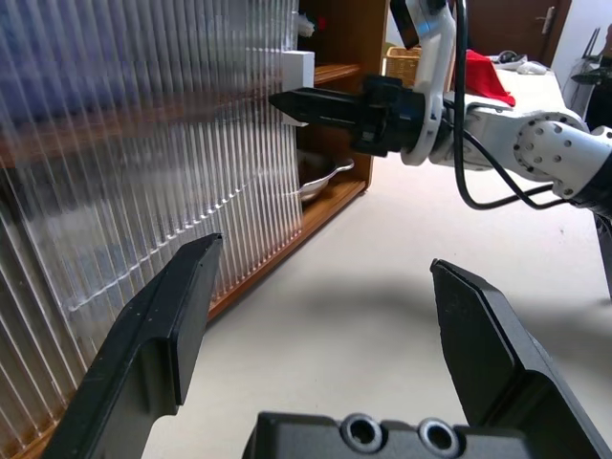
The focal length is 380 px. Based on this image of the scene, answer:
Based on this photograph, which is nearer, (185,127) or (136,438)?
(136,438)

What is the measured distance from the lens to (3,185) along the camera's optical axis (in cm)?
15.3

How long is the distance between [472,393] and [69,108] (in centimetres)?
18.9

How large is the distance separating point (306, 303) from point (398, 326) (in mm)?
81

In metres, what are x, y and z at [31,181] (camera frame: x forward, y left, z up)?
(0.161, 0.119, 0.022)

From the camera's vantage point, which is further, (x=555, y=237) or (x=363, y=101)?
(x=555, y=237)

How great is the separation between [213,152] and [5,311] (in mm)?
143

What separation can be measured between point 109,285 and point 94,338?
32 mm

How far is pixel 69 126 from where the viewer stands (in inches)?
6.62

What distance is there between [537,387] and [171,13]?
0.727 ft

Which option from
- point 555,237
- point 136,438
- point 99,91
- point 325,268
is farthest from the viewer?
point 555,237

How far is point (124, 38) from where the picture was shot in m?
0.178

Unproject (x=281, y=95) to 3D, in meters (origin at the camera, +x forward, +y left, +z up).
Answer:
(0.287, 0.018, 0.105)

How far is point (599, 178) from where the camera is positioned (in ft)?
0.898

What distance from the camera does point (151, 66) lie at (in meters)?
0.194

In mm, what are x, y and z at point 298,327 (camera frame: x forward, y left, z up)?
(308, 5, -79)

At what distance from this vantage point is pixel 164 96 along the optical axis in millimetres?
206

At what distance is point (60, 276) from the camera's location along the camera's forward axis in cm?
18.5

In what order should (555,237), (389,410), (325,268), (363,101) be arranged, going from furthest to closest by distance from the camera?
(555,237) → (325,268) → (363,101) → (389,410)

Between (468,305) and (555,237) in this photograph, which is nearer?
(468,305)

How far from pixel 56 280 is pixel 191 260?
139 millimetres

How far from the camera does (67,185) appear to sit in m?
0.175

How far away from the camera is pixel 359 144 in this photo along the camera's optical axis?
0.989ft
